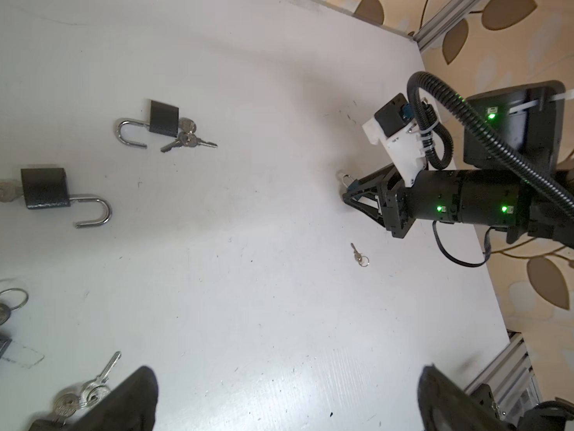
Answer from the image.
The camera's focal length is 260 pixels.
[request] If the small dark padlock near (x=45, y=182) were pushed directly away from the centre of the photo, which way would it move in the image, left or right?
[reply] Left
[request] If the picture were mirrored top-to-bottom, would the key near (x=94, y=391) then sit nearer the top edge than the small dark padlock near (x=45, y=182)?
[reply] Yes
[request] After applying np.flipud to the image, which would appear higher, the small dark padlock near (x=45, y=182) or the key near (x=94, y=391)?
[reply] The key
